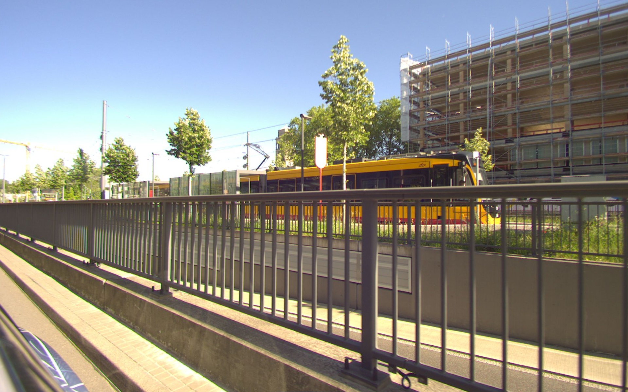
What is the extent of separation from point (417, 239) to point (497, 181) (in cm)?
704

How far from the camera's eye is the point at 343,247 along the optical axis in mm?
8685

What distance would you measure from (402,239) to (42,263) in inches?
297

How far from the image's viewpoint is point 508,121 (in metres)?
38.8

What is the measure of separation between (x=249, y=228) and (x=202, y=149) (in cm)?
724

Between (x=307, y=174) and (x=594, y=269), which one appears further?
(x=307, y=174)

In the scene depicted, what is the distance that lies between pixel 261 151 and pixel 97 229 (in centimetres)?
1891

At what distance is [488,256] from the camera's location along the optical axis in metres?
6.32

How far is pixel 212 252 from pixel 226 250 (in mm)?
1014

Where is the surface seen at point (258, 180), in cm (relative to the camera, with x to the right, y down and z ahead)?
(-331, -88, 2117)

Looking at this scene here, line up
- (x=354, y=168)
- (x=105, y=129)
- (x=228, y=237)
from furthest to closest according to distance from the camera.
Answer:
(x=105, y=129) → (x=354, y=168) → (x=228, y=237)

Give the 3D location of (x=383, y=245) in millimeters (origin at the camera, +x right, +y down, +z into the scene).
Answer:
(1823, 1204, 7969)

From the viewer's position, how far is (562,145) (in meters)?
35.1

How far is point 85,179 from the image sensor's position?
29904 millimetres

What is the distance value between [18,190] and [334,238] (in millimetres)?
69505

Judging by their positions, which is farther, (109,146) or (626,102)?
(626,102)

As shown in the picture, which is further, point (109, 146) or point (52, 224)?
point (109, 146)

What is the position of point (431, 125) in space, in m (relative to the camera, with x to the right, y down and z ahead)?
(16.76, -9.29, 44.74)

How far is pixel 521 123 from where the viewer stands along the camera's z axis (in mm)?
43120

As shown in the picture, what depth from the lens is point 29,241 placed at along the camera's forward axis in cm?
816

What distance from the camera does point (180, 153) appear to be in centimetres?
1625

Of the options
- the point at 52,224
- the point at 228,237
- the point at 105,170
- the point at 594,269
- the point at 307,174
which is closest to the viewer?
the point at 594,269

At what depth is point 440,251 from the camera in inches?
275
